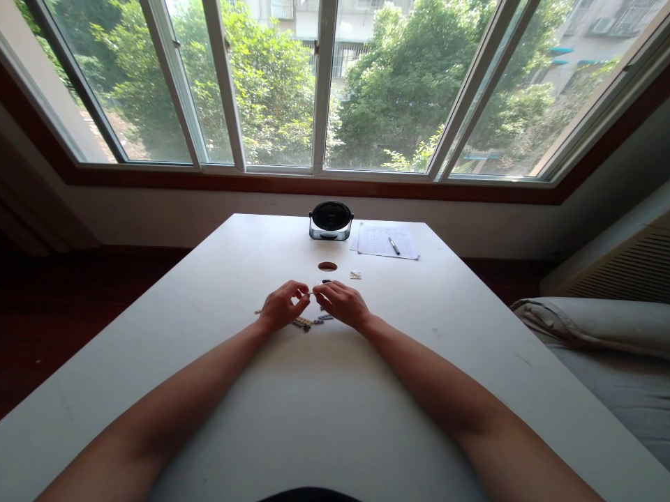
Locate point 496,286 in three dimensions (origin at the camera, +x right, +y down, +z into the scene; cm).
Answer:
(175.1, 50.5, 255.2)

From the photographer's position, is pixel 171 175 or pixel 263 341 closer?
pixel 263 341

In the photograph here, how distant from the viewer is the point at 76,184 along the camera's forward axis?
1.396 meters

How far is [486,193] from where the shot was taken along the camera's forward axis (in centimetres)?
170.1

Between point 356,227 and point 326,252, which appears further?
point 356,227

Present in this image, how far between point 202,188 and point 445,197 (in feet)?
5.858

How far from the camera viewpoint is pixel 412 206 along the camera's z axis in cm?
184.4

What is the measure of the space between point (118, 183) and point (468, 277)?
2159mm

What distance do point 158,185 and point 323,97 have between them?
127.1 centimetres

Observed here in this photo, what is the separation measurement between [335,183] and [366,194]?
289 millimetres

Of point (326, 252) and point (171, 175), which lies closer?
point (326, 252)

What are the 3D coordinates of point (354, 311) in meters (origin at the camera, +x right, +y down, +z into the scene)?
(0.037, 0.158, 0.432)

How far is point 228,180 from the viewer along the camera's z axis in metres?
1.346

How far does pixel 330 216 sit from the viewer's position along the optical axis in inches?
30.48

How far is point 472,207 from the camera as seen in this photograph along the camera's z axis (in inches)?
74.88

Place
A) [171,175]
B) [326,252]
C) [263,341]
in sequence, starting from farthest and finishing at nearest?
[171,175]
[326,252]
[263,341]

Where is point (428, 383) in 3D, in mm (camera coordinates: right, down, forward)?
(139, 263, 343)

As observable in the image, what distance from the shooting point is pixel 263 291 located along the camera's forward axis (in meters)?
0.561

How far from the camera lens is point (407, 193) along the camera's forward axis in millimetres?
1607

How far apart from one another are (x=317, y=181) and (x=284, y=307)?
1.214m

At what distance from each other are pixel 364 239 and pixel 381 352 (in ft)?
1.782

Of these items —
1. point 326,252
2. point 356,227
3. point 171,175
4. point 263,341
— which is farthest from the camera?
point 171,175

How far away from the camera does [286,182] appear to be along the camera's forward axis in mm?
1393
